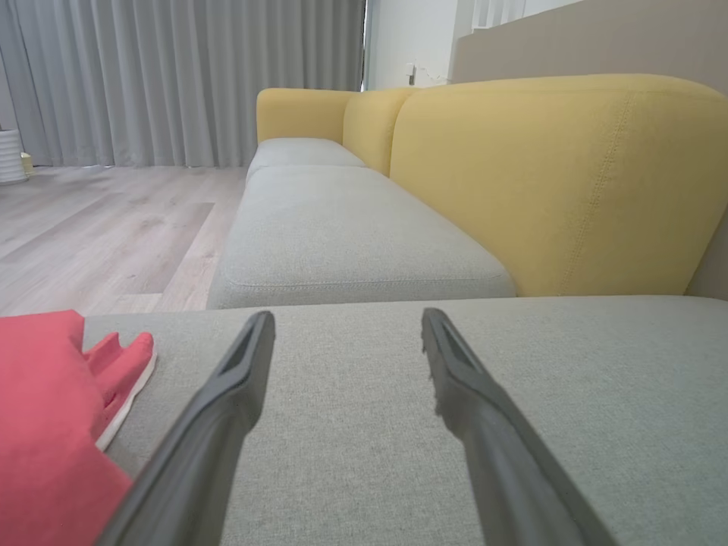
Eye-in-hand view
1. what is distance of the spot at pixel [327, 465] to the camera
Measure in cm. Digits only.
24.4
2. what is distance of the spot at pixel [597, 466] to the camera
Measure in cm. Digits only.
25.6
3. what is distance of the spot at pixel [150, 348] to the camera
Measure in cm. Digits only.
33.0
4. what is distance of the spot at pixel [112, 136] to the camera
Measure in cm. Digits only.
322.1
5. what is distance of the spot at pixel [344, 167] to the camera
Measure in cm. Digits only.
149.2
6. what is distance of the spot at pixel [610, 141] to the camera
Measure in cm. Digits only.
58.9
